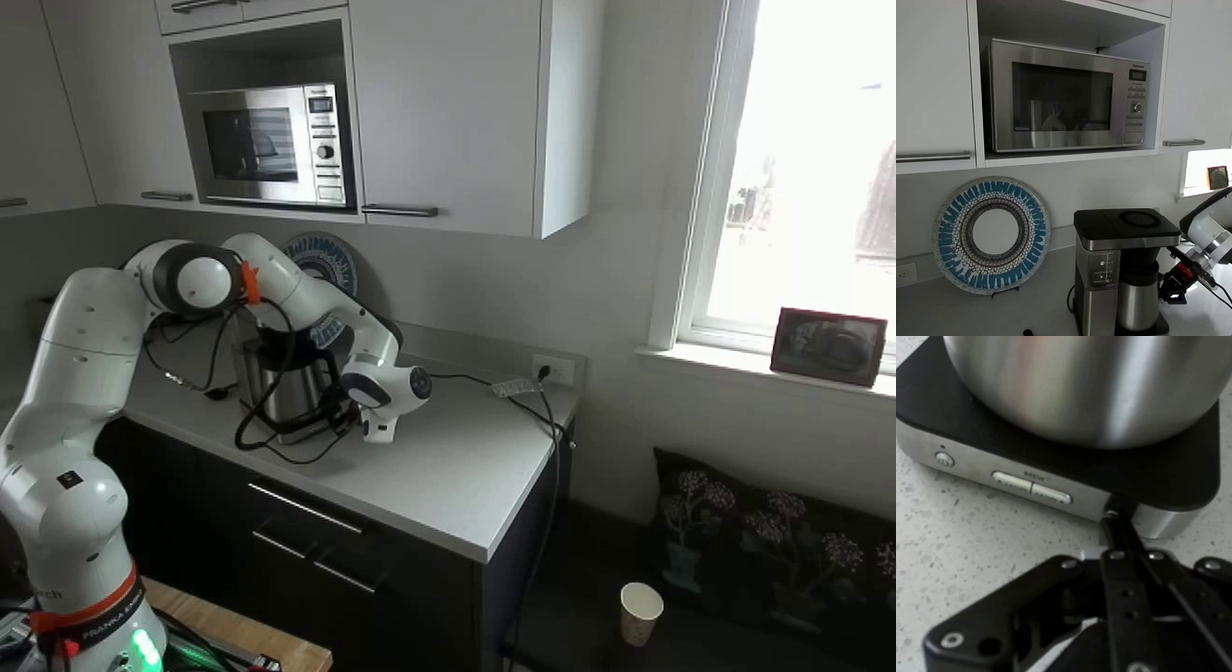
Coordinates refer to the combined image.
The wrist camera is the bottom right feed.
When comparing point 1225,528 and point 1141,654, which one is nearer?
point 1141,654

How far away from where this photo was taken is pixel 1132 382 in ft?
0.45

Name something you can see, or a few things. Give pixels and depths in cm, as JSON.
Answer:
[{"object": "round power button", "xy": [944, 458], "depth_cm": 16.5}, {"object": "two-part brew button", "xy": [1031, 487], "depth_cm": 16.5}]

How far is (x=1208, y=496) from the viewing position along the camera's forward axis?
0.16 metres

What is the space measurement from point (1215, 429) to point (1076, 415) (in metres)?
0.09

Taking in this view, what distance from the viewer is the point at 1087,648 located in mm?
86

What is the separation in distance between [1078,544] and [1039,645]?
0.242 feet

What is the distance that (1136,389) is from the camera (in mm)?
140

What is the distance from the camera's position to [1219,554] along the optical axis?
19.1 cm

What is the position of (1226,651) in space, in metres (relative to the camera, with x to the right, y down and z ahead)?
(0.035, 0.032, 0.075)

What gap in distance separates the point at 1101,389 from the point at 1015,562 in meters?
0.09

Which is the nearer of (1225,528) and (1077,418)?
(1077,418)

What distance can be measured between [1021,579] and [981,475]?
75mm

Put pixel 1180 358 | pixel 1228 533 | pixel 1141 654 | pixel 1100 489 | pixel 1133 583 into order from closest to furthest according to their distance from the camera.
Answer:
pixel 1141 654, pixel 1133 583, pixel 1180 358, pixel 1100 489, pixel 1228 533

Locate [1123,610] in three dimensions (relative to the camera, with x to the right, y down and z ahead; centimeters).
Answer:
(1.6, 2.8, 9.1)

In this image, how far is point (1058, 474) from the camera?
0.16 m

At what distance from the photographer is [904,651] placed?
13.4cm

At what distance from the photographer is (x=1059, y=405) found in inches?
5.75
